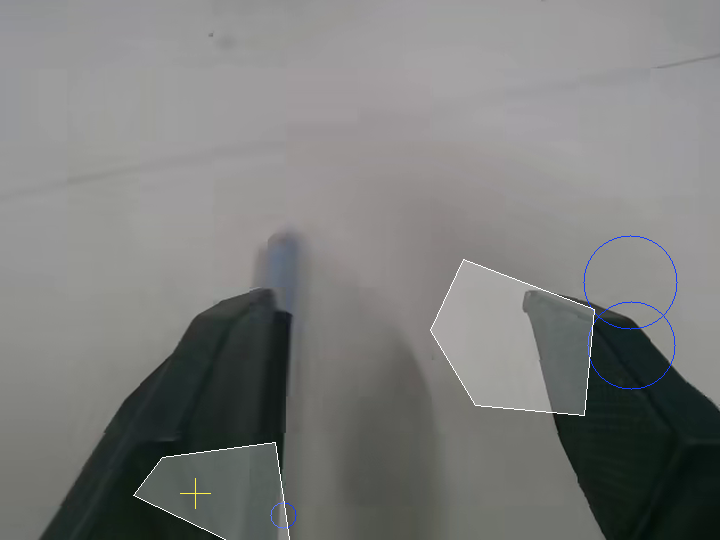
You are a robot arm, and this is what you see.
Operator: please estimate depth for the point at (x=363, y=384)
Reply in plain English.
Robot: Depth: 12.6 cm.
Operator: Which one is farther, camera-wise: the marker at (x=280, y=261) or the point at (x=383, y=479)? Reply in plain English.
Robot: The marker at (x=280, y=261), I'd say.
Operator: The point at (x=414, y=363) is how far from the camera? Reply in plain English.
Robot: Around 13.0 cm.
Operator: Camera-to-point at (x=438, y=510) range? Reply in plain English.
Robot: That's 10.5 cm.
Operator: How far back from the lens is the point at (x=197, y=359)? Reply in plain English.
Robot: 6.6 cm.
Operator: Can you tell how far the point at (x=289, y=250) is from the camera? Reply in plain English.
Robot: 15.5 cm from the camera.
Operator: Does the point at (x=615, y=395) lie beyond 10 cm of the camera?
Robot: No.
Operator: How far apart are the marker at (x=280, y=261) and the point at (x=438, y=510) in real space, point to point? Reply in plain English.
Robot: Best guess: 8.8 cm.
